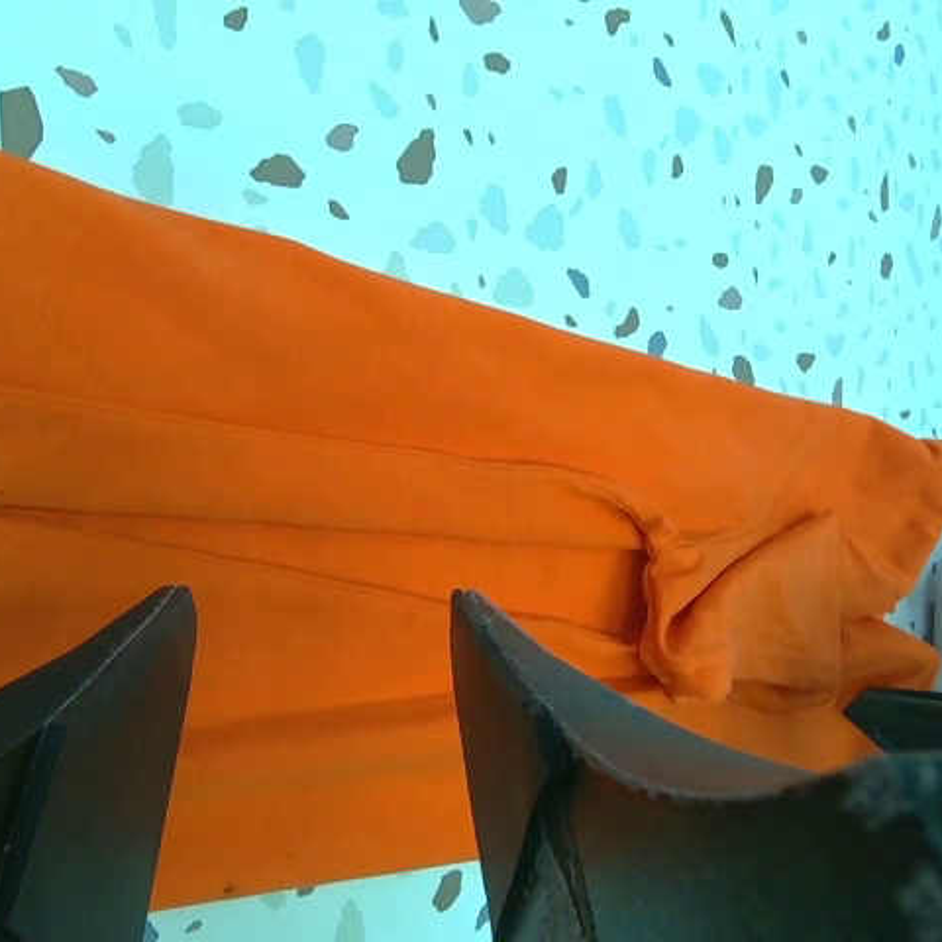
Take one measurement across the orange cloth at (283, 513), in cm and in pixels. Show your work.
Real size ≈ 20.4 cm
Edge pixels: (163, 903), (359, 269)
Apparent size = sqrt((359 - 163)^2 + (903 - 269)^2) = 664 px
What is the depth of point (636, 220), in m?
0.343
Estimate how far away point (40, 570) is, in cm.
20.5
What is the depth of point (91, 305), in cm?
20.7
